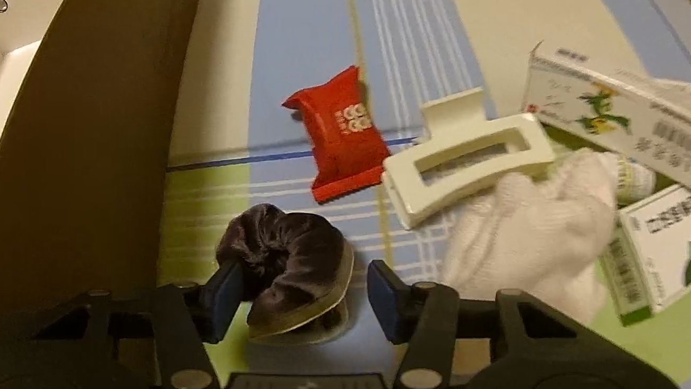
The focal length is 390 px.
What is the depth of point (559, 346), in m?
0.062
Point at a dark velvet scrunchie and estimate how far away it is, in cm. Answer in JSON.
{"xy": [288, 259], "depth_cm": 14.5}
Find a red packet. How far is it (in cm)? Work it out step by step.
Pixel: (344, 132)
Edge pixels: (319, 85), (357, 191)
Size in pixels = √((357 − 319)² + (191 − 85)²) = 113 px
Real size ≈ 5.8 cm
Depth = focal length × real size ÷ size in pixels = 390 × 5.8 ÷ 113 = 20.0 cm
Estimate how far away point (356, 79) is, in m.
0.205
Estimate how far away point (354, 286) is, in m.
0.177
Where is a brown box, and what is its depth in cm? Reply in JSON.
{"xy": [70, 132], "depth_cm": 12.9}
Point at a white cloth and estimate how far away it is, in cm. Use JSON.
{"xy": [533, 228], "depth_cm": 12.4}
